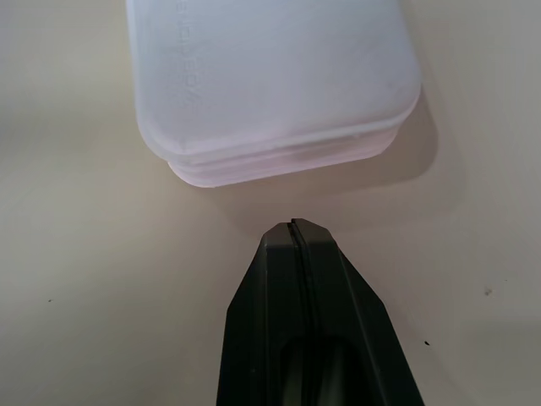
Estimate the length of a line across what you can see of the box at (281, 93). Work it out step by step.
Physical span ≈ 8.5 cm
Endpoints: (134, 93), (419, 93)
Apparent span = 419 - 134 = 285 px
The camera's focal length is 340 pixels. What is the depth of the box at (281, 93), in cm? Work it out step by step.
Distance from the camera = focal length × physical span / apparent span = 340 × 8.5 / 285 = 10.1 cm
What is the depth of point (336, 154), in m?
0.111
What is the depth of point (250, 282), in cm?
7.0
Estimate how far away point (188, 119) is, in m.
0.096
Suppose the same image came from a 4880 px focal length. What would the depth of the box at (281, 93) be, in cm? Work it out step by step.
Distance from the camera = focal length × physical span / apparent span = 4880 × 8.5 / 285 = 145.5 cm
